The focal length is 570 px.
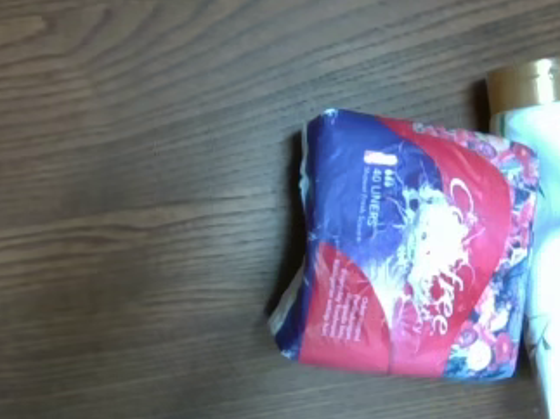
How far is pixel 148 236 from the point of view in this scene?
33.1cm

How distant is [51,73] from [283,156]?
0.482ft

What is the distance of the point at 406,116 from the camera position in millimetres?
349

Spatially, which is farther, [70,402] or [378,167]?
[70,402]

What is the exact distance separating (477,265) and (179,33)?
0.708 feet

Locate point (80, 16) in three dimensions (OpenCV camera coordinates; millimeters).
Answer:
(-120, -116, 332)

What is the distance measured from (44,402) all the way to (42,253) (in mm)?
85

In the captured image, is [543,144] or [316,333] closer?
[316,333]

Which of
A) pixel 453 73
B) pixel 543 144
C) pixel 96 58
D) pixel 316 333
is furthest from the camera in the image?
pixel 453 73

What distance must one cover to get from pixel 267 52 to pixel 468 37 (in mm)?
128

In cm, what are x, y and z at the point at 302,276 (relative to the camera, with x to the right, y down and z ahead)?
(1.2, 3.5, 29.5)

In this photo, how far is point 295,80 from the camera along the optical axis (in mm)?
343

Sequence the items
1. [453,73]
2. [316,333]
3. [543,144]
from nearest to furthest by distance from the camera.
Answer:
[316,333] < [543,144] < [453,73]

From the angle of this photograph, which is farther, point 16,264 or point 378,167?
point 16,264

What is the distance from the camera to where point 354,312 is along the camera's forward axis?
11.06 inches

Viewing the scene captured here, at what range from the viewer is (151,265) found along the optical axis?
33.1 centimetres

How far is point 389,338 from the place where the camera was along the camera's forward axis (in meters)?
0.283

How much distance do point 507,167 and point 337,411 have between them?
171mm

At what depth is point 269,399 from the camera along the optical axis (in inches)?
13.19

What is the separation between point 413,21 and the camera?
1.155 feet

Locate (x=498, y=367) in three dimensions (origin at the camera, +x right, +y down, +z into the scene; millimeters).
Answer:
(112, 81, 293)

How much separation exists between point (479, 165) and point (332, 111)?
8.2 cm

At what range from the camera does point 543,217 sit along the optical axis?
31.5 cm
